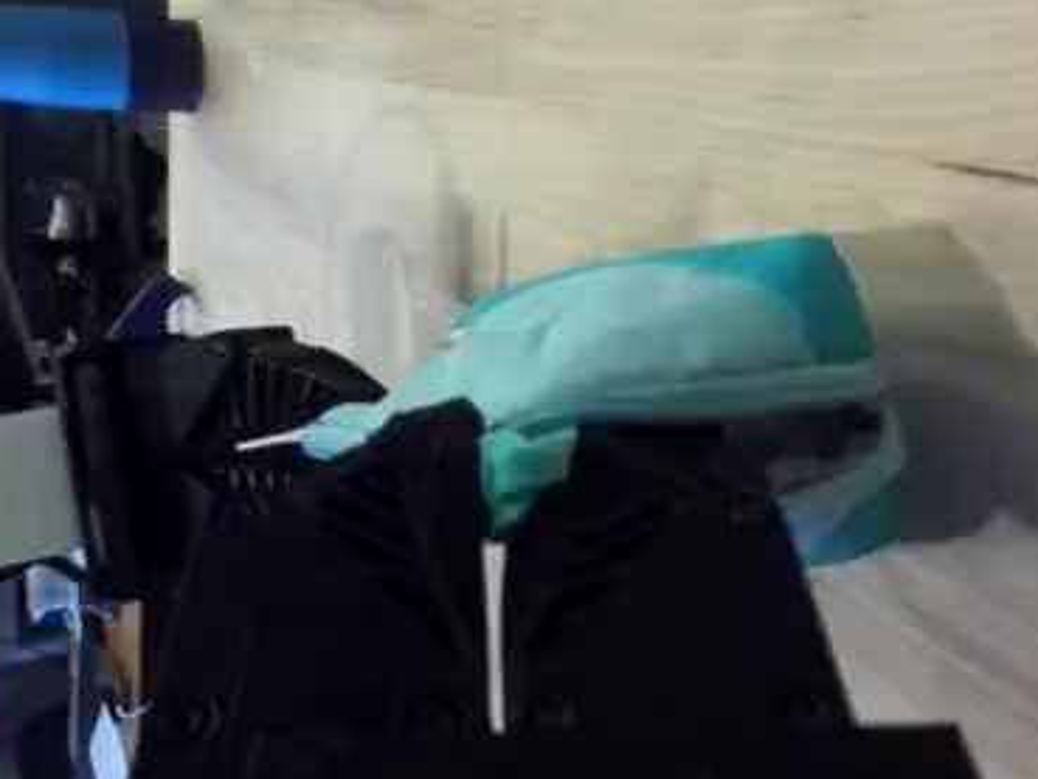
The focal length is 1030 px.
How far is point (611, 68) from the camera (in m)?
0.356
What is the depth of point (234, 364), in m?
0.371
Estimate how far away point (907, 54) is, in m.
0.253
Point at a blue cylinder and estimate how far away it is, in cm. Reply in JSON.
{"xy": [54, 54], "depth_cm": 75.8}
